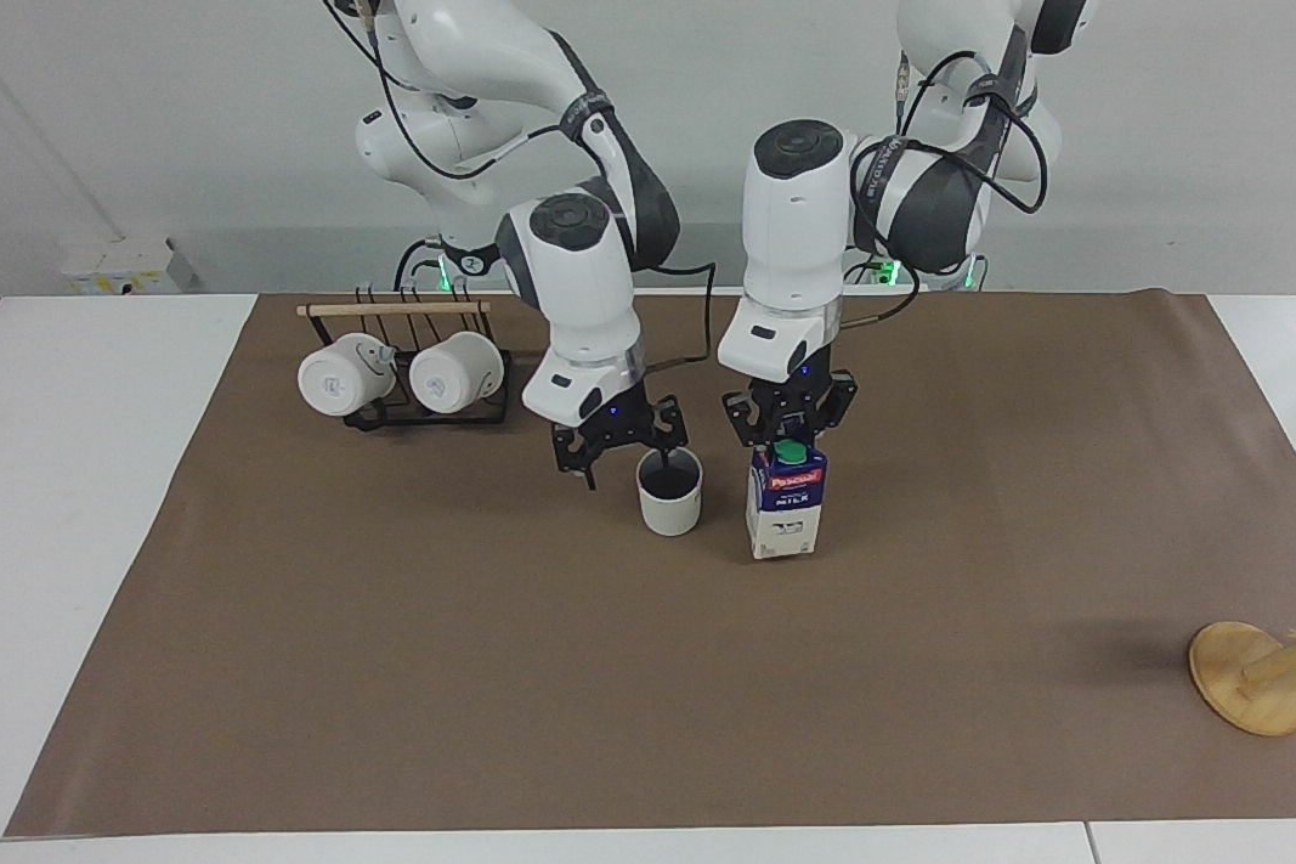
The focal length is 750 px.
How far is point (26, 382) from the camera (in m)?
1.107
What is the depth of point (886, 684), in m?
0.872
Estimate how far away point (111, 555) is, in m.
0.945
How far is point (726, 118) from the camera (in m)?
1.666
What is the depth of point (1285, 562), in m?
0.977
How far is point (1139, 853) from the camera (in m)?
0.774
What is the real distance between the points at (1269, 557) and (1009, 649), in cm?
39.6
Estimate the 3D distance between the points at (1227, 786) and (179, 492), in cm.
132.9
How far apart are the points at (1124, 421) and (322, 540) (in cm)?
113.3
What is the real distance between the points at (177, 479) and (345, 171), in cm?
99.9
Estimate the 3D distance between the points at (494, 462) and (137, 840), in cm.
54.9
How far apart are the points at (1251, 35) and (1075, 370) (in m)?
1.011
